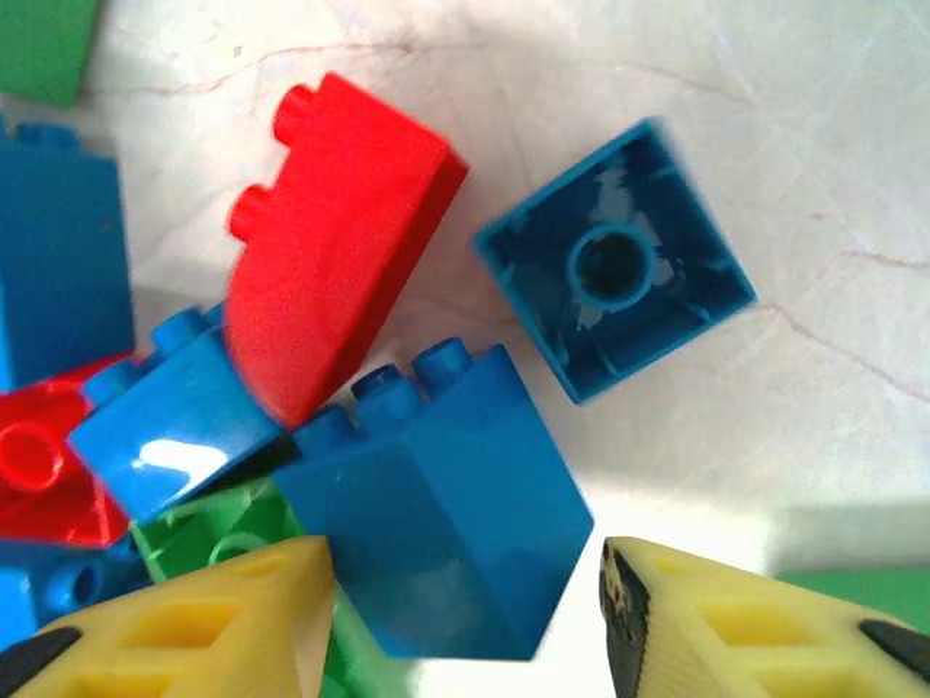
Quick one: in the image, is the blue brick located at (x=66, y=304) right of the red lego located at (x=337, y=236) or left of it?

left

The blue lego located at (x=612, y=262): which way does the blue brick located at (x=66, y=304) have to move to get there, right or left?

right

